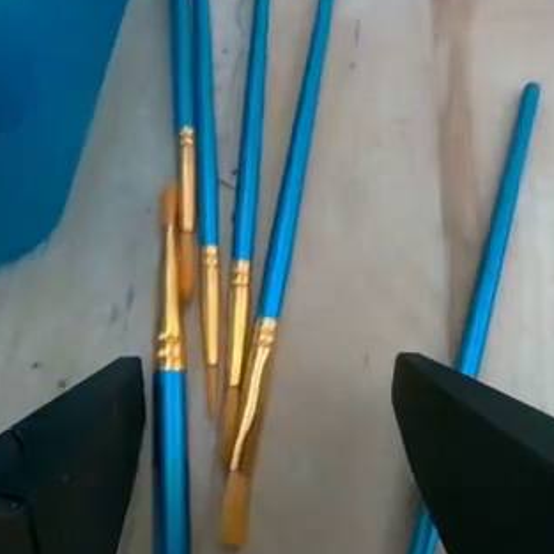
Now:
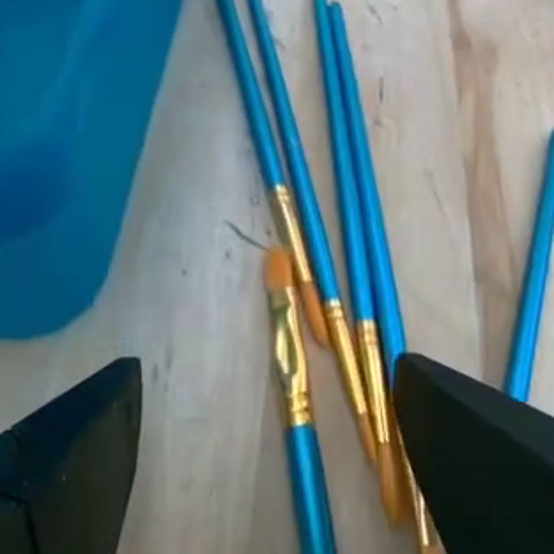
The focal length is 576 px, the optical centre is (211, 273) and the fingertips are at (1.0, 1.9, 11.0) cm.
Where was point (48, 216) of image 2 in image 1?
[8, 121]
